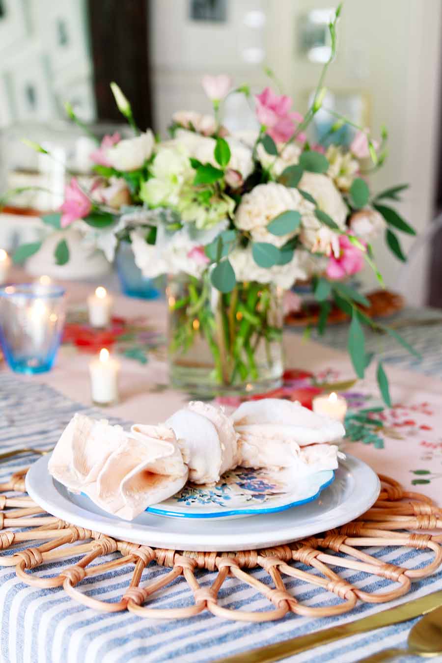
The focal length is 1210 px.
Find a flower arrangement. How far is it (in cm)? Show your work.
Pixel: (241, 219)
Opposite edges: (32, 146), (403, 255)
Apparent size = sqrt((403 - 32)**2 + (255 - 146)**2) = 387 px
Real size ~ 43.2 cm
Depth = focal length * real size / apparent size = 1210 * 43.2 / 387 = 135.1 cm
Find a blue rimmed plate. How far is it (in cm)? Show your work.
Pixel: (244, 495)
Opposite edges: (146, 510), (333, 479)
Apparent size = sqrt((333 - 146)**2 + (510 - 479)**2) = 190 px
Real size ~ 16.1 cm
Depth = focal length * real size / apparent size = 1210 * 16.1 / 190 = 102.5 cm
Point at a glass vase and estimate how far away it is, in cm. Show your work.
Pixel: (225, 337)
Opposite edges: (166, 295), (282, 376)
Apparent size = sqrt((282 - 166)**2 + (376 - 295)**2) = 141 px
Real size ~ 16.6 cm
Depth = focal length * real size / apparent size = 1210 * 16.6 / 141 = 142.5 cm
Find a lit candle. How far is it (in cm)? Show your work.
Pixel: (104, 378)
Opposite edges: (103, 347), (104, 404)
Apparent size = sqrt((104 - 103)**2 + (404 - 347)**2) = 57 px
Real size ~ 6.5 cm
Depth = focal length * real size / apparent size = 1210 * 6.5 / 57 = 138.0 cm
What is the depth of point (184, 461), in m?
1.020
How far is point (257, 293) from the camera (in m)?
1.412
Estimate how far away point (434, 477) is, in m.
1.160
